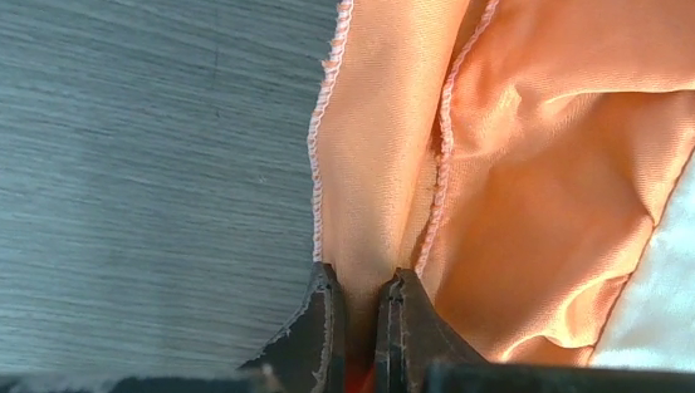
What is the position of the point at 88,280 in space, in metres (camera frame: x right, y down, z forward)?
(-0.105, 0.035, 0.227)

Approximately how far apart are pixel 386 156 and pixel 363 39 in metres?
0.024

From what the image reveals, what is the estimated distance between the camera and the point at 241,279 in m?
0.236

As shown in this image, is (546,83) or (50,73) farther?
(50,73)

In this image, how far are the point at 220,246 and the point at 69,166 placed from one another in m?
0.064

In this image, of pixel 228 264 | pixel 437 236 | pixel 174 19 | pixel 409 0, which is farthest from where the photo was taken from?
pixel 228 264

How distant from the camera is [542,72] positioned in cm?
12.1

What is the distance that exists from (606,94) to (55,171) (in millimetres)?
189

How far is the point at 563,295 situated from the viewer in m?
0.123

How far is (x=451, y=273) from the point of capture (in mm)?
136

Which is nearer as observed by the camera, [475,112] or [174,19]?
[475,112]

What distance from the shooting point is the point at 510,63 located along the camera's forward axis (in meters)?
0.122

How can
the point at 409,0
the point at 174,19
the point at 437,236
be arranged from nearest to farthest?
the point at 409,0, the point at 437,236, the point at 174,19

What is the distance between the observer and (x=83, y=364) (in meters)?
0.242

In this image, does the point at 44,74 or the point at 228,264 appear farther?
the point at 228,264

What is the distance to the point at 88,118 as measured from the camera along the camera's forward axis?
0.666ft

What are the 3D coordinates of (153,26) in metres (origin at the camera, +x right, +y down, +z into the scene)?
(-0.067, -0.059, 0.194)

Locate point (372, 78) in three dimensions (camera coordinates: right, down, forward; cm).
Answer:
(0.5, -2.4, 11.3)

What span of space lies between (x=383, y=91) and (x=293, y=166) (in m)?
0.112

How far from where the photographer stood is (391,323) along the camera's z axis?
0.102 meters

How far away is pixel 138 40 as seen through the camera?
0.639 feet

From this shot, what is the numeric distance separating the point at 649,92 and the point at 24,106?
0.651ft

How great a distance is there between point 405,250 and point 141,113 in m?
0.122
